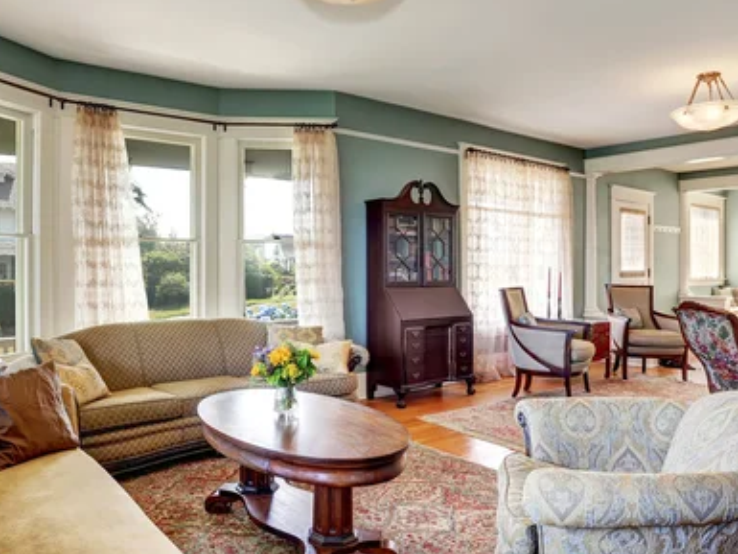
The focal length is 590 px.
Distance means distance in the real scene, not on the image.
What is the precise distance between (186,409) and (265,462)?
1476mm

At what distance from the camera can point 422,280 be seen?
5.58 m

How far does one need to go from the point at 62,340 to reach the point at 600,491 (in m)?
3.14

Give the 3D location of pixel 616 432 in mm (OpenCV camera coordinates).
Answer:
(936, 593, 2373)

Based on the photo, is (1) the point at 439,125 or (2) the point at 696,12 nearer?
(2) the point at 696,12

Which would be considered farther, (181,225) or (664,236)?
(664,236)

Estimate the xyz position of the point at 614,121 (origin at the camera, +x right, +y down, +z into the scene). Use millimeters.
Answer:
(2543, -1632, 6427)

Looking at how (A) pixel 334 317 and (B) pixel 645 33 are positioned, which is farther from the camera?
(A) pixel 334 317

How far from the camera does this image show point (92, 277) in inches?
160

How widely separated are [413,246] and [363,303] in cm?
70

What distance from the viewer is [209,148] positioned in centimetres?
481

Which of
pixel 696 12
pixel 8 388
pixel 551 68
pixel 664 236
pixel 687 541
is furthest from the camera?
pixel 664 236

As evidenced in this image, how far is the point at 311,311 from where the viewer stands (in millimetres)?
4974

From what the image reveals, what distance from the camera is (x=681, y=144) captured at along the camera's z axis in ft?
23.0

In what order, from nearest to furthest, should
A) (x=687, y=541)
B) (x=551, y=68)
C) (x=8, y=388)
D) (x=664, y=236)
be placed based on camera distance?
(x=687, y=541), (x=8, y=388), (x=551, y=68), (x=664, y=236)

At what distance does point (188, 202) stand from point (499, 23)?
270cm

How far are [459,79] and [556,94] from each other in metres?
1.05

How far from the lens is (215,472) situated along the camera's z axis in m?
3.41

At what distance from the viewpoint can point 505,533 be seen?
6.46ft

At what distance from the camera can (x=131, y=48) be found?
12.9 ft

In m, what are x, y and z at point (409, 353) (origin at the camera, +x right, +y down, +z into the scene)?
(0.33, 0.66, 5.18)

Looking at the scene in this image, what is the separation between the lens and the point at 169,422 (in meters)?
3.48

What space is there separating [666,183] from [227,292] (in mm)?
7156
